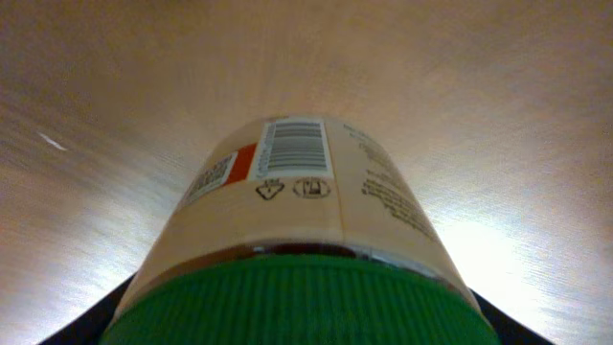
estimated depth of the surface at (x=138, y=182) - 8.3 in
range to the surface at (x=113, y=244) - 9.2 in
distance from camera to the surface at (x=102, y=64) - 7.0 in
the surface at (x=156, y=202) z distance from camera - 8.5 in
camera range gap the surface at (x=584, y=189) over the surface at (x=339, y=46) - 1.3 in
the surface at (x=496, y=252) depth estimate - 8.9 in
straight-line distance the surface at (x=102, y=64) to the surface at (x=496, y=252) - 11.3 in
